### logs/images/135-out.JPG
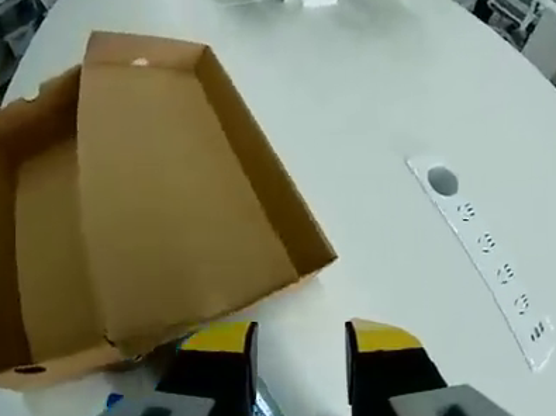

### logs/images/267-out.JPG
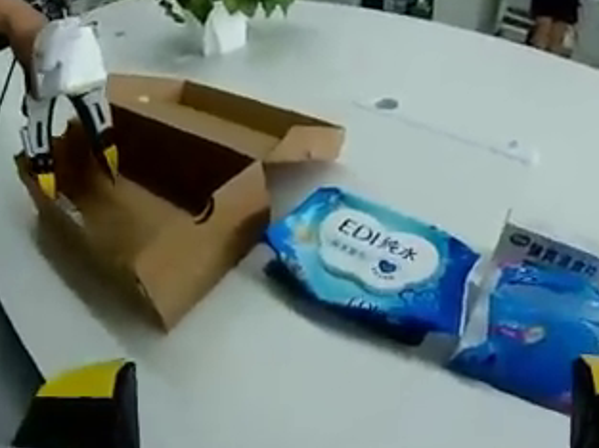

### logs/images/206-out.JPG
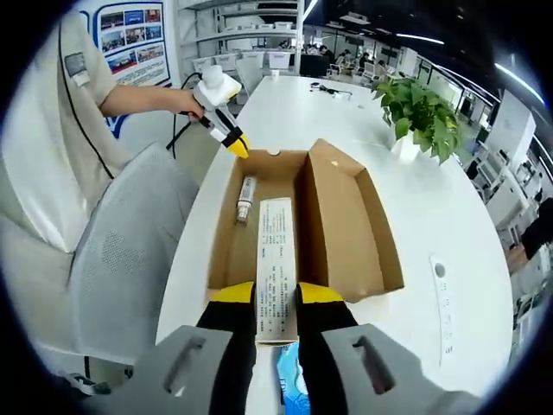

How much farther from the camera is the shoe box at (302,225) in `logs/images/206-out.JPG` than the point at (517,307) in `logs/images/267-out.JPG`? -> 10.0 centimetres.
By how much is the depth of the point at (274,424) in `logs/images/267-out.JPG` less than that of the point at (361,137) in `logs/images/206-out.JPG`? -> 34.5 centimetres.
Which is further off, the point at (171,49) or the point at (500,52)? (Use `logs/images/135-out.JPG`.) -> The point at (500,52).
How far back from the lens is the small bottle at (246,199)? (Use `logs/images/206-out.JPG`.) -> Around 36.7 centimetres.
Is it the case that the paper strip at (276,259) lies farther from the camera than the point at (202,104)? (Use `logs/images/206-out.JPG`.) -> No.
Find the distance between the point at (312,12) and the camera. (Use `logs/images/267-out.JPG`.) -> Around 110.5 centimetres.
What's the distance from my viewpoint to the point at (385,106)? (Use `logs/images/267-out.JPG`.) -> Around 61.6 centimetres.
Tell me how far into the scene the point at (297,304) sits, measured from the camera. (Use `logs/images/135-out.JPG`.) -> Around 23.4 centimetres.
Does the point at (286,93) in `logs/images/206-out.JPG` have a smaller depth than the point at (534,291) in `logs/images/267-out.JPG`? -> No.
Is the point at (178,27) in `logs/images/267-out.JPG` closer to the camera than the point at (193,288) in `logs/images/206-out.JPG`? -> No.
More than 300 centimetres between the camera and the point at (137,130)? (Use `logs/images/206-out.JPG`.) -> No.
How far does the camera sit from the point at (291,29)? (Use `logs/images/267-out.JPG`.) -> Around 96.2 centimetres.
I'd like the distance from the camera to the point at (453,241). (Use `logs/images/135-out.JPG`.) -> Around 26.1 centimetres.
